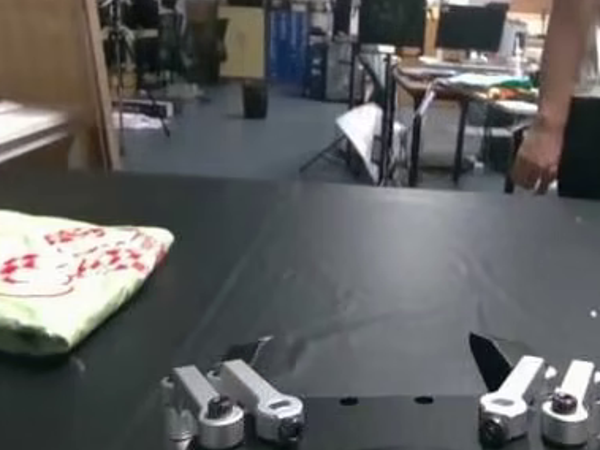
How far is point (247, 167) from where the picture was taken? About 384 cm.
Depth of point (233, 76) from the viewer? About 780 cm.
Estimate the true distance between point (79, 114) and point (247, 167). About 245 cm.
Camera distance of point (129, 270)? About 48 cm.
